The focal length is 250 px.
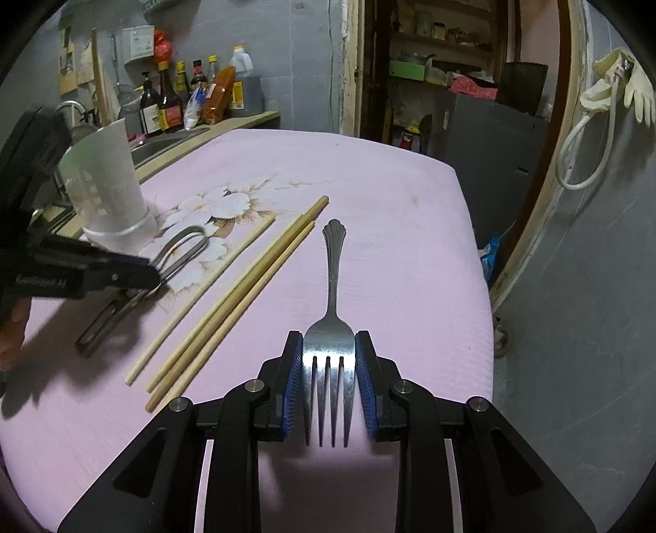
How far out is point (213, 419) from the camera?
65 millimetres

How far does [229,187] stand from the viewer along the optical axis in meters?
0.277

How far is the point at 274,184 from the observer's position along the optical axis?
278mm

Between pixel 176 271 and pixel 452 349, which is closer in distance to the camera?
pixel 452 349

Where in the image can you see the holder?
(110, 192)

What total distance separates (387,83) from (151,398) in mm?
1932

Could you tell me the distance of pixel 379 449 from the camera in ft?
0.316

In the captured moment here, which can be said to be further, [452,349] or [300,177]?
[300,177]

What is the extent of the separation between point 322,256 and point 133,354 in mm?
158

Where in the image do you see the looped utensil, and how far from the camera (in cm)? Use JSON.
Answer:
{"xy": [180, 246], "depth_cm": 20.0}

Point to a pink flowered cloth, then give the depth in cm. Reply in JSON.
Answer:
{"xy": [369, 184], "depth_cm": 28.0}

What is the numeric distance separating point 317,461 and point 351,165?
12.91 inches

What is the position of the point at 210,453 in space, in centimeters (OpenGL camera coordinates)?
(-5.6, -8.7, -9.0)

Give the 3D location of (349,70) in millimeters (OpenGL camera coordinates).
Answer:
(69, 588, -554)

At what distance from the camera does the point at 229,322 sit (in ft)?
0.490

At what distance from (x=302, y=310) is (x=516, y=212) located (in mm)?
1278

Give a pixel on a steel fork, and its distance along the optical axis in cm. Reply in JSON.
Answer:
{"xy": [332, 283], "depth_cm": 17.0}

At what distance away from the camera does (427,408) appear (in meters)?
0.064

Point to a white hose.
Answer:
(611, 130)

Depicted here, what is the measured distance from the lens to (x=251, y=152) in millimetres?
362

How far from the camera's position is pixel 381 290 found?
16.7 centimetres
